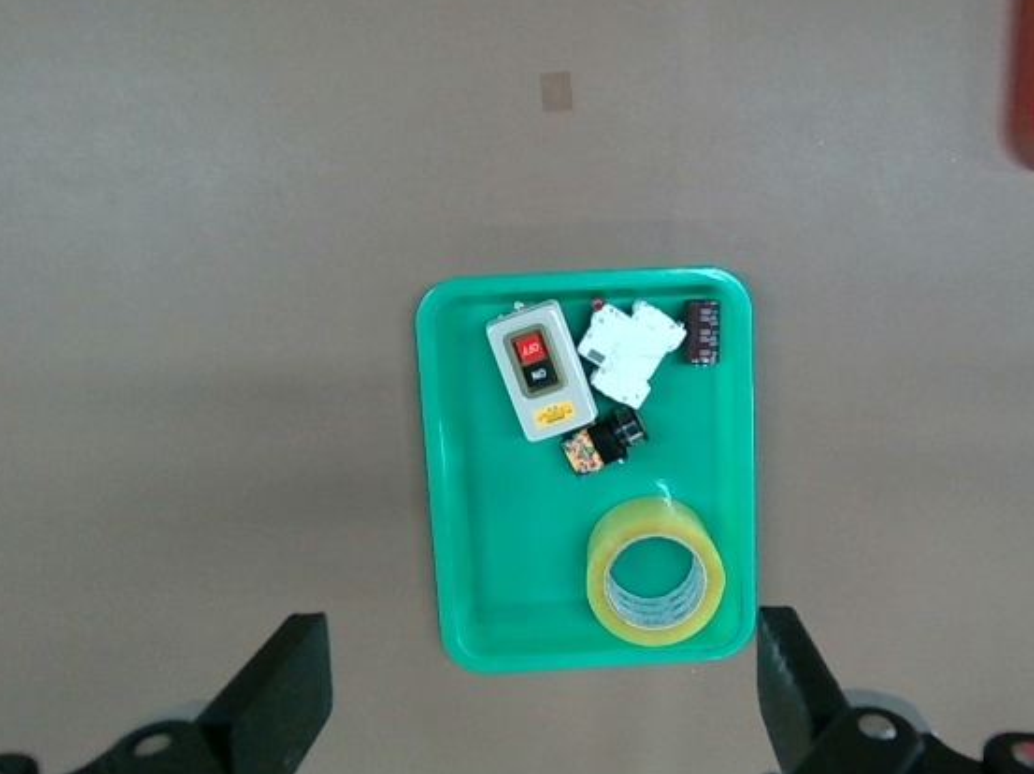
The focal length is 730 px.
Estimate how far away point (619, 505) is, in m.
0.615
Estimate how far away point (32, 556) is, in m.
0.608
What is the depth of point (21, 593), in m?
0.613
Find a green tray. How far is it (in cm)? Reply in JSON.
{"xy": [515, 515], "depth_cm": 61.7}
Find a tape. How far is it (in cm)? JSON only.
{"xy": [659, 621], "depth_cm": 59.3}
